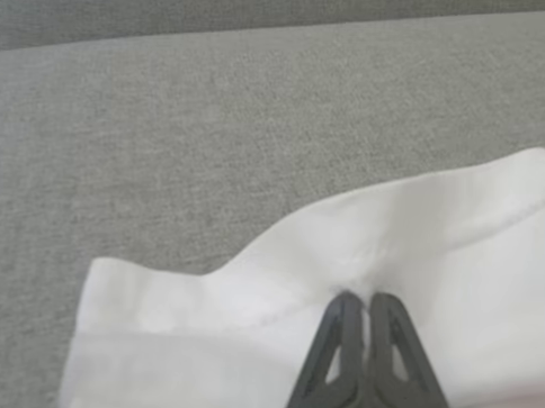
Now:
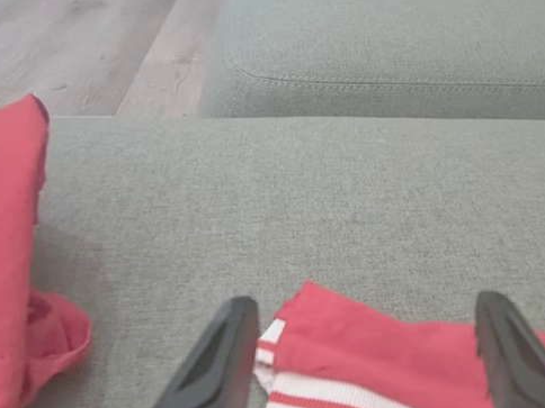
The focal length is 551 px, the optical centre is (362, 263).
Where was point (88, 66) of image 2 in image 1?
out of view
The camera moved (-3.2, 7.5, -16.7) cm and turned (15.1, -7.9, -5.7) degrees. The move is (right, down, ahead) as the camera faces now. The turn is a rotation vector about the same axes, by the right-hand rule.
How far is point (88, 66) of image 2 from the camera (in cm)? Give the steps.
In image 1: out of view, so can't triangulate
Depth by eye ≈ 137.1 cm
